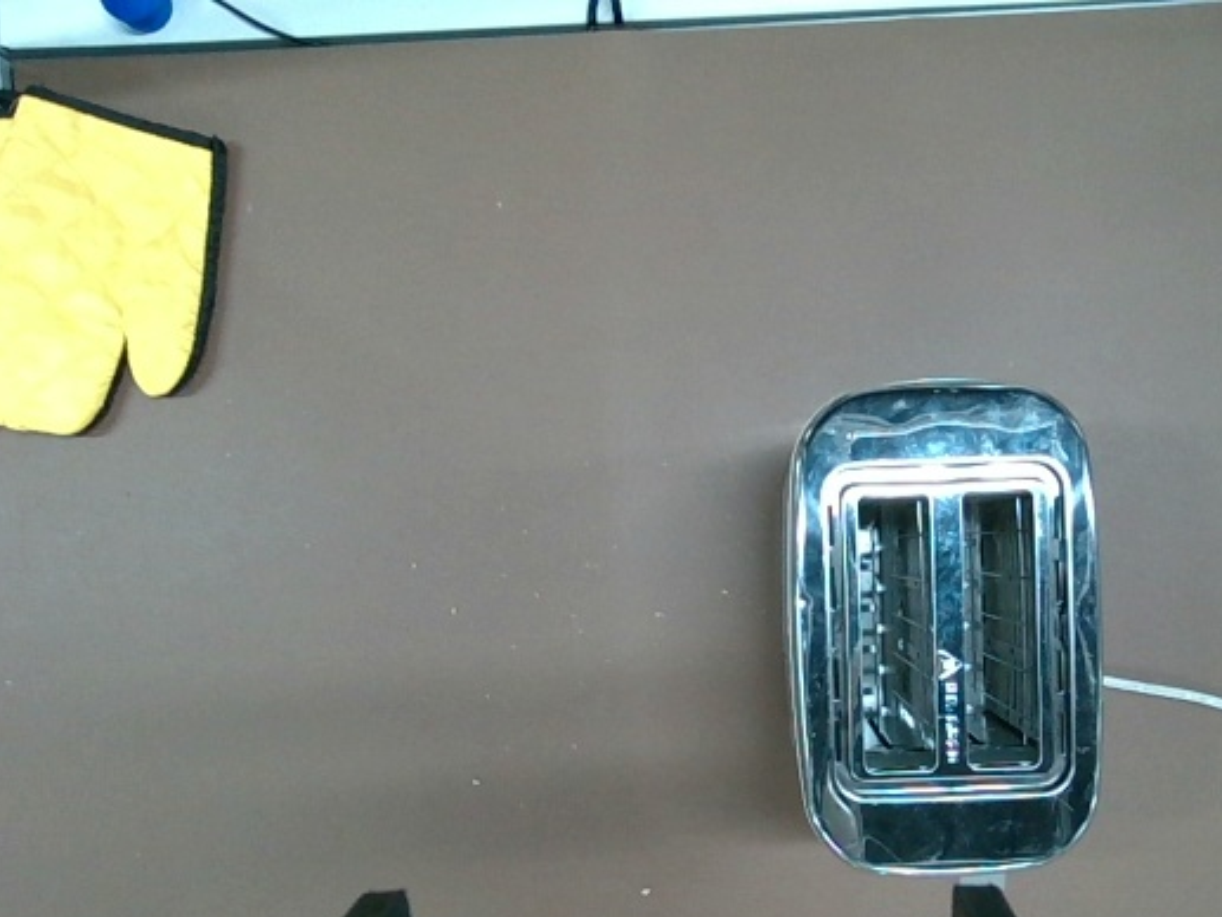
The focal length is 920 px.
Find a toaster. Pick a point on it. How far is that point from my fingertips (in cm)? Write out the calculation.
Where the fingertips would meet: pixel (683, 904), depth ≈ 16.4 cm
Toaster: pixel (946, 627), depth ≈ 45.4 cm
Forward = object depth - fingertip depth = 45.4 - 16.4 = 29.0 cm
Right of the fingertips ≈ 11.2 cm
Down from the fingertips ≈ -3.2 cm
Distance = sqrt(forward^2 + right^2 + down^2) = sqrt(29.0^2 + 11.2^2 + (-3.2)^2) = 31.3 cm
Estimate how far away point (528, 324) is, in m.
0.63
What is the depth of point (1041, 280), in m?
0.63
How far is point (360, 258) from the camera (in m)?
0.63
